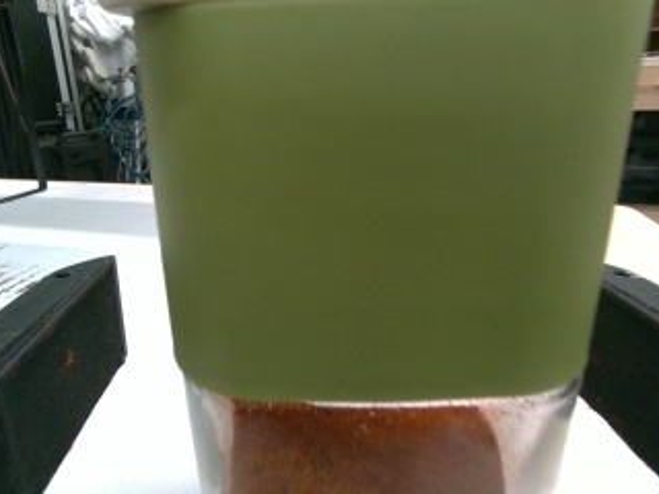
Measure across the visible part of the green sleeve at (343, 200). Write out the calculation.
Actual size ≈ 5.1 cm
Opposite edges: (157, 200), (612, 200)
Size in pixels = 612 − 157 = 455 px
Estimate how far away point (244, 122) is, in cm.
4.5
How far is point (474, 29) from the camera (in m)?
0.04
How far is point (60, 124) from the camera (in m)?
2.23
